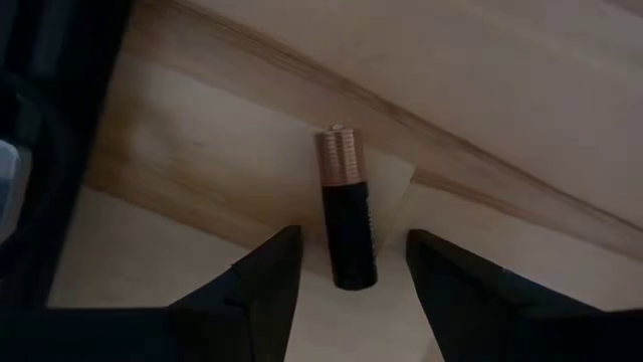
Operator: how wide would u say the black-and-copper battery at x=340, y=149 is
Robot: 1.3 centimeters.
Operator: How long is the black-and-copper battery at x=340, y=149 in reality?
[a] 8.3 centimeters
[b] 5.2 centimeters
Robot: b
Operator: Report the depth value at the silvery battery at x=10, y=184.
[a] 8.7 centimeters
[b] 18.9 centimeters
[c] 90.4 centimeters
[d] 41.3 centimeters
Robot: a
